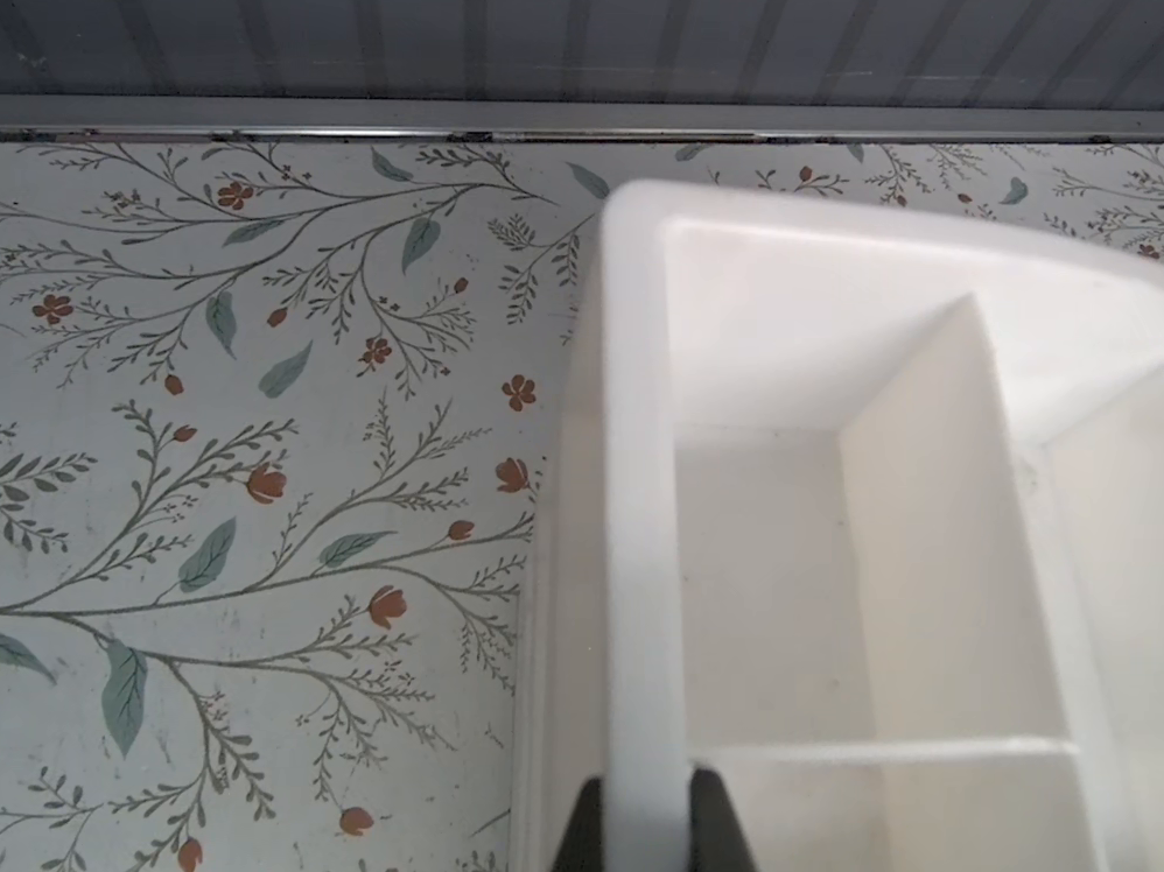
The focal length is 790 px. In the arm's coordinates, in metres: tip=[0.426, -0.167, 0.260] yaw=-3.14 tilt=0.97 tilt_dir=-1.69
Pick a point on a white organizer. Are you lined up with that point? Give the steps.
White organizer: at (1092, 864)
Where the gripper would land, going straight down: (645, 803)
Offset right in the image ≈ 0.077 m
Offset up in the image ≈ -0.007 m
Image right, in the arm's axes = (cos(yaw), sin(yaw)) = (cos(-3.14), sin(-3.14)) = (-1.000, -0.002)
Image up, in the arm's axes = (-sin(yaw), cos(yaw)) = (0.002, -1.000)
Move = offset right · image right + offset up · image up = 0.077 · (-1.000, -0.002) + (-0.007) · (0.002, -1.000) = (-0.077, 0.007) m
New position = tip + move = (0.426, -0.167) + (-0.077, 0.007) = (0.349, -0.160) m
Distance to move = √((-0.077)² + 0.007²) = 0.077 m
Lined up (within 0.02 m)? 0.077 ≥ 0.02, so no
